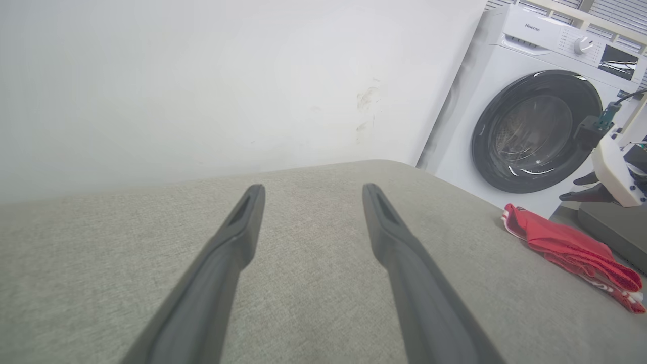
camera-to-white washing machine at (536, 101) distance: 90.0 cm
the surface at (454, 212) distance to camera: 39.3 cm
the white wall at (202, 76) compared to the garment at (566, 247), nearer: The garment
